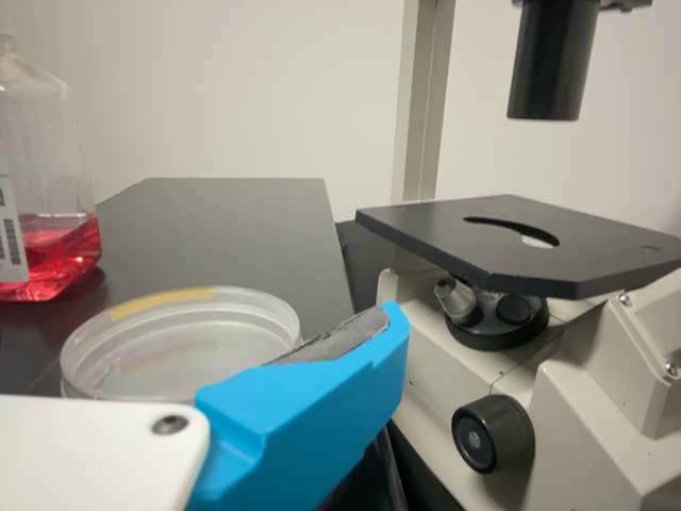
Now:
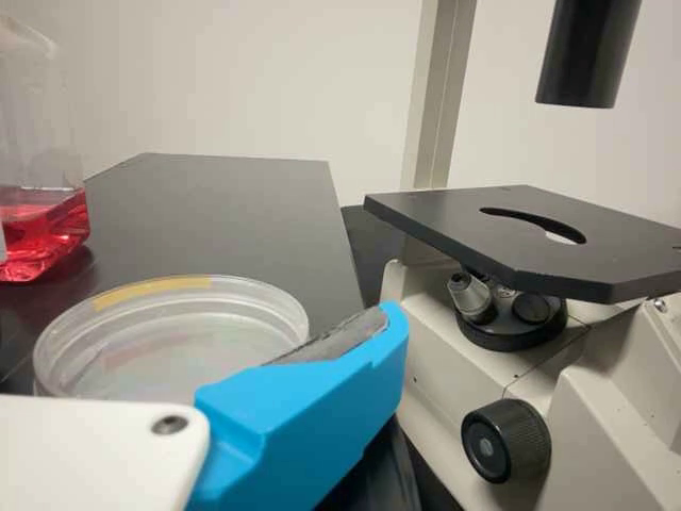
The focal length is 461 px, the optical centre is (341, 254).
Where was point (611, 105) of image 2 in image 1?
[576, 118]
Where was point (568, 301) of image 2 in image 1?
[549, 302]
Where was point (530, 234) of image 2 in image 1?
[507, 240]
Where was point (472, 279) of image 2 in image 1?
[457, 284]
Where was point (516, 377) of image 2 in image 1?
[501, 374]
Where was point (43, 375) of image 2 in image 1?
[69, 379]
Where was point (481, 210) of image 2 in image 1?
[464, 219]
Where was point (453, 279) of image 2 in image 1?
[439, 284]
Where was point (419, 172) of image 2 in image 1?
[408, 186]
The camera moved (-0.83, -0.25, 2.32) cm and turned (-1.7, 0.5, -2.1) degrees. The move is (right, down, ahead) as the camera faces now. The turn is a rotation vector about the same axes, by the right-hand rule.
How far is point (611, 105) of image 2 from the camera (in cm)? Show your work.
Match in image 1: (576, 118)
Lens distortion: small
With the camera's turn undone = (576, 118) rotated by (1.7, -0.5, 2.1) degrees = (578, 112)
Disparity in x = 578 - 611 = -33 px
Pixels from centre = 578 - 341 = 237 px
Depth = (focal length × move right - pixels from centre × move ahead) / disparity = (461 × (-0.83) - 237 × 2.32) / (-33) = (-382.63 - 549.84) / (-33) = -932.47 / (-33) = 28.3 cm
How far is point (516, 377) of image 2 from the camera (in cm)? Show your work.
Match in image 1: (501, 374)
Lens distortion: small
With the camera's turn undone = (501, 374) rotated by (1.7, -0.5, 2.1) degrees = (491, 365)
Disparity in x = 491 - 516 = -25 px
Pixels from centre = 491 - 341 = 150 px
Depth = (focal length × move right - pixels from centre × move ahead) / disparity = (461 × (-0.83) - 150 × 2.32) / (-25) = (-382.63 - 348) / (-25) = -730.63 / (-25) = 29.2 cm
